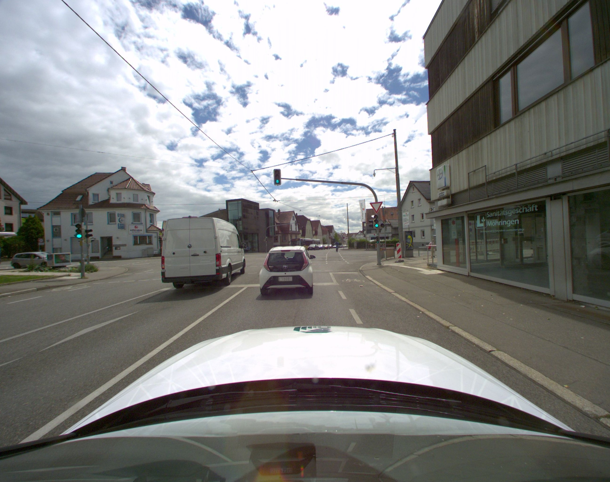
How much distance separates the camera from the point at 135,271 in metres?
16.8

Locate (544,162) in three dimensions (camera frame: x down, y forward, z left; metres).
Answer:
(-1.77, 5.30, -5.48)

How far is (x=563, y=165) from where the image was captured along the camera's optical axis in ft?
16.2

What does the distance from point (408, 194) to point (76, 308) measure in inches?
1916

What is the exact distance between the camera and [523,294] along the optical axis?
224 inches

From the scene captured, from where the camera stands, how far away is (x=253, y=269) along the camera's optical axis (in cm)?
1427

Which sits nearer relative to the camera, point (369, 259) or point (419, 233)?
point (369, 259)

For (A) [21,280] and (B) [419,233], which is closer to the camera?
(A) [21,280]

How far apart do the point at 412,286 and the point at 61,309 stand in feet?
33.5

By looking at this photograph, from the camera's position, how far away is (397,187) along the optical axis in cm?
2189

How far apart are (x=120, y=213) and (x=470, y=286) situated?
4168cm

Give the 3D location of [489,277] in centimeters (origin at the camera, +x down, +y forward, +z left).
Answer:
(118, 721, -570)

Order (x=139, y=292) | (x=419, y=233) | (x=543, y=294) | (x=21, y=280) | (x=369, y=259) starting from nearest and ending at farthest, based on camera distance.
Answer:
(x=543, y=294), (x=139, y=292), (x=21, y=280), (x=369, y=259), (x=419, y=233)

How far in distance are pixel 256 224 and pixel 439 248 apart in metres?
39.0

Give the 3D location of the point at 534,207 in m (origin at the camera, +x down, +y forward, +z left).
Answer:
(-0.78, 5.67, -5.59)

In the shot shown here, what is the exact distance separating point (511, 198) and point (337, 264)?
36.1 feet

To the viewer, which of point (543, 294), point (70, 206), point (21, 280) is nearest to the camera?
point (543, 294)

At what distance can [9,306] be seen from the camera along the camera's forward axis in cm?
704

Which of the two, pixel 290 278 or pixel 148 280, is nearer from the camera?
pixel 290 278

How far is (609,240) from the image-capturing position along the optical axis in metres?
7.64

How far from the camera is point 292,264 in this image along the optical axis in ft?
21.6

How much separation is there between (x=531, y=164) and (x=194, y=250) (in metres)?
9.59

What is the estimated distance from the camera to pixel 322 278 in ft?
32.4
